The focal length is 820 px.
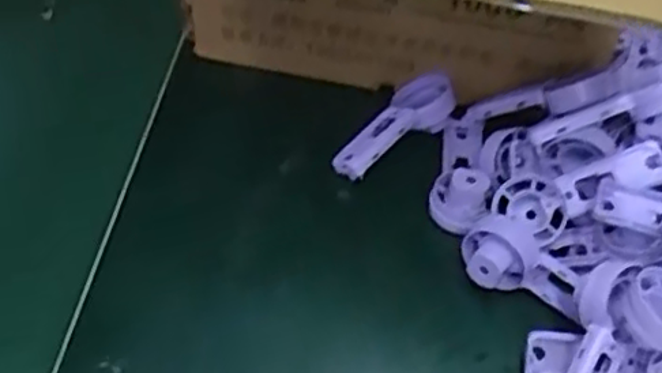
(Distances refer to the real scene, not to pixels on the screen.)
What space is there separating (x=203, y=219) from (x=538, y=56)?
231 mm

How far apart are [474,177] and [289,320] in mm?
134

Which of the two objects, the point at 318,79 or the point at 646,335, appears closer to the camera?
the point at 646,335

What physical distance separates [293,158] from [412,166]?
76 mm

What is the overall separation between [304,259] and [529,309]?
12.9cm

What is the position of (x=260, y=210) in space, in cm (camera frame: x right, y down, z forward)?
(-4.2, 1.4, 49.2)

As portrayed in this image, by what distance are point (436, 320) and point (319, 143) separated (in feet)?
0.478

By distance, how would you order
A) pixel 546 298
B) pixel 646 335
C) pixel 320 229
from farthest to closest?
1. pixel 320 229
2. pixel 546 298
3. pixel 646 335

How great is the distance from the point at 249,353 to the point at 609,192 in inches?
8.01

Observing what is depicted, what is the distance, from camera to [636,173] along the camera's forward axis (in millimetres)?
432

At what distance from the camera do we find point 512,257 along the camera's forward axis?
425 mm

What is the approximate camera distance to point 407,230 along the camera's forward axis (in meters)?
0.475

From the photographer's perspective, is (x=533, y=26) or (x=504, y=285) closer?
(x=504, y=285)

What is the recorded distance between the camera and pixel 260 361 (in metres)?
0.409

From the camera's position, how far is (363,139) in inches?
19.80

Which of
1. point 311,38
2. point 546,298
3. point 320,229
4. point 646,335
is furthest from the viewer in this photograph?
point 311,38

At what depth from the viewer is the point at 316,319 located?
1.444 ft

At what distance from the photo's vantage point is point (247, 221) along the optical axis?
0.486 metres

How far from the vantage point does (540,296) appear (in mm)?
440

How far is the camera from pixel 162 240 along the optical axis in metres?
0.475

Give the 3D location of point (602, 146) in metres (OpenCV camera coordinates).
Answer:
(0.151, -0.022, 0.452)

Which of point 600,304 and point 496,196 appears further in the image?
point 496,196

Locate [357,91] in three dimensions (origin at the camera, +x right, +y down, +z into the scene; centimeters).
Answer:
(1.8, -6.4, 55.4)
